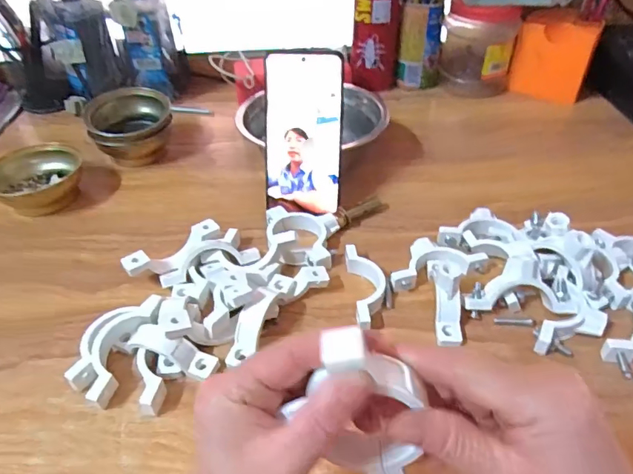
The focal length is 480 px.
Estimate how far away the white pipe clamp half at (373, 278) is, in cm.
40.9
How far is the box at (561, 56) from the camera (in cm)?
69.1
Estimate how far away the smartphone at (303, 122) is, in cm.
47.6
